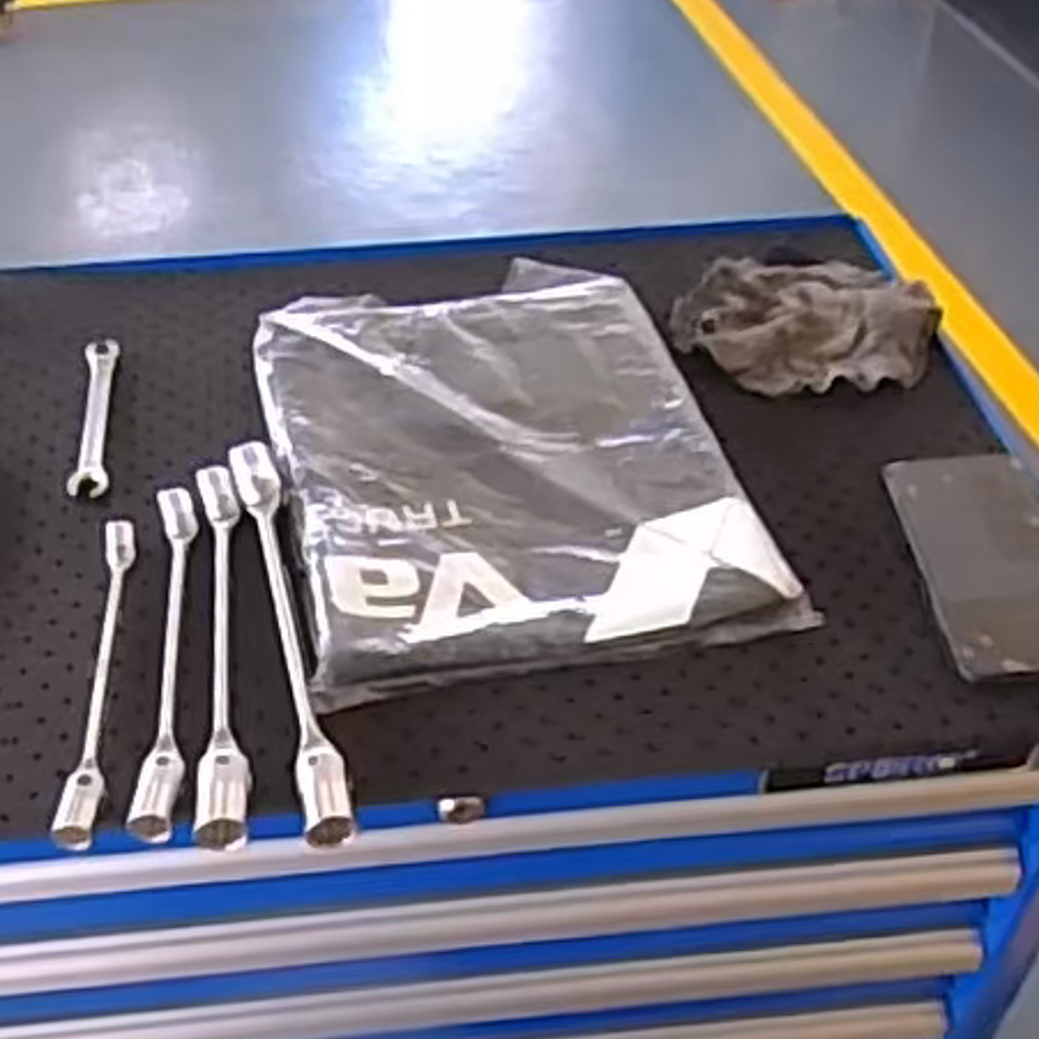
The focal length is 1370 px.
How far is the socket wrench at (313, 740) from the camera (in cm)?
66.6
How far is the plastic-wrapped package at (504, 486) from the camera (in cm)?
75.5
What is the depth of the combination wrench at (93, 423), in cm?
80.2
